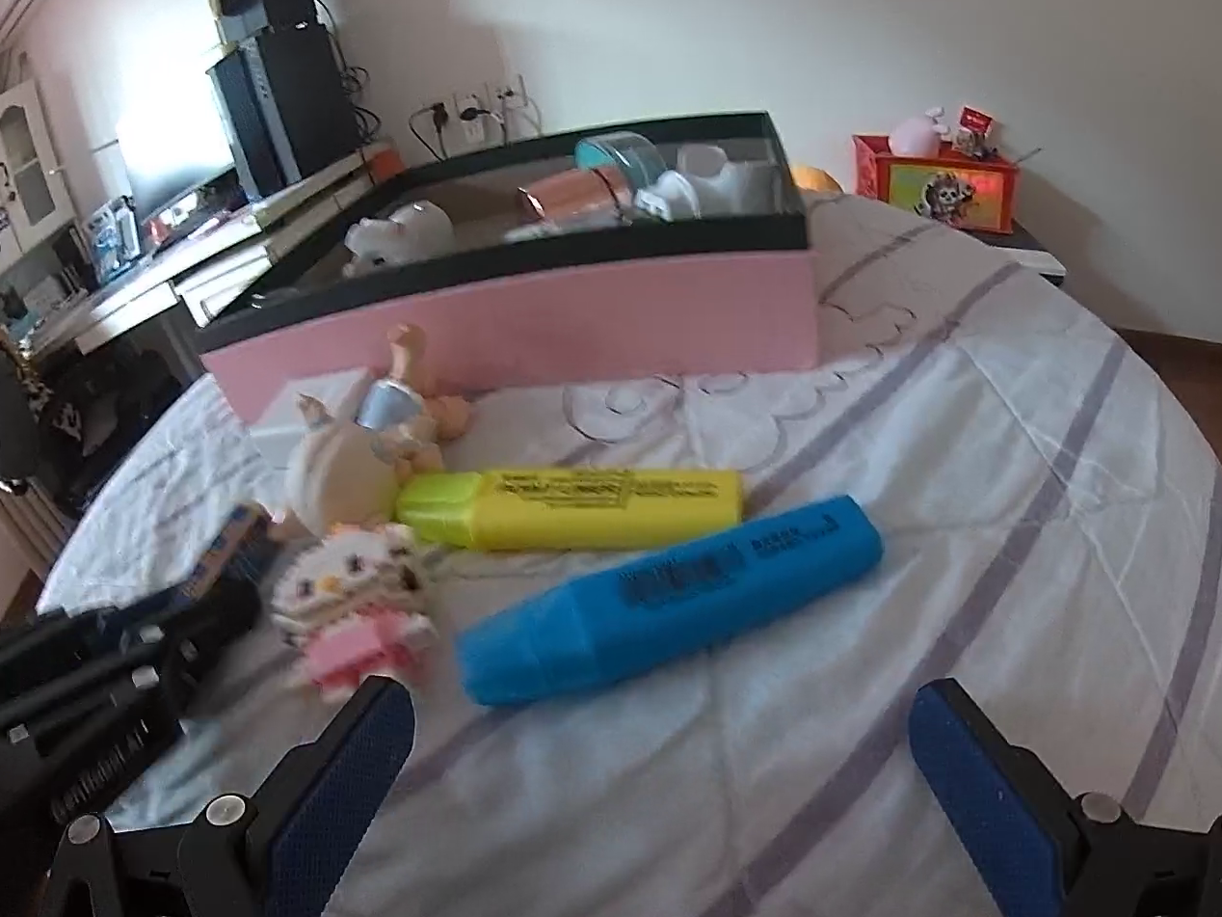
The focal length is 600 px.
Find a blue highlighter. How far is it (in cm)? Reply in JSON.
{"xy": [596, 632], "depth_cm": 12.7}
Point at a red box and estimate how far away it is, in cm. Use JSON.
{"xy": [895, 179], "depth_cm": 98.3}
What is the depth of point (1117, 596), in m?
0.12
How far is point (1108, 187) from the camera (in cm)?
102.4
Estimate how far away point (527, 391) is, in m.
0.22
